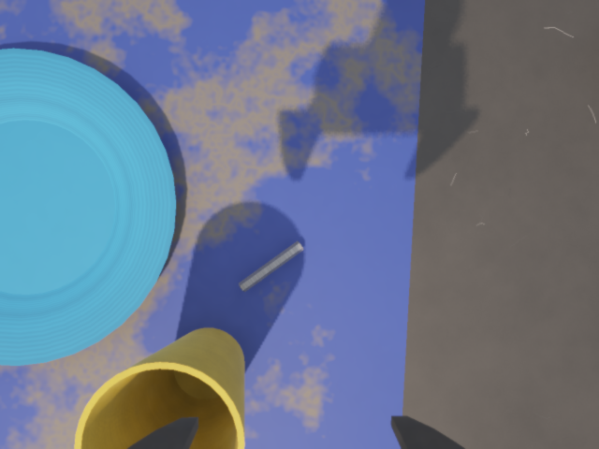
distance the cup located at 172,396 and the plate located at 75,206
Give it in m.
0.152
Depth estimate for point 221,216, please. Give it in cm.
27.5
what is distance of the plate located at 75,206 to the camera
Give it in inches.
10.5
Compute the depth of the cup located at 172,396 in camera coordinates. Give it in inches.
10.0
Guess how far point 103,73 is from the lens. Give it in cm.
27.3
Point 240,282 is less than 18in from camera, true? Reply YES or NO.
YES
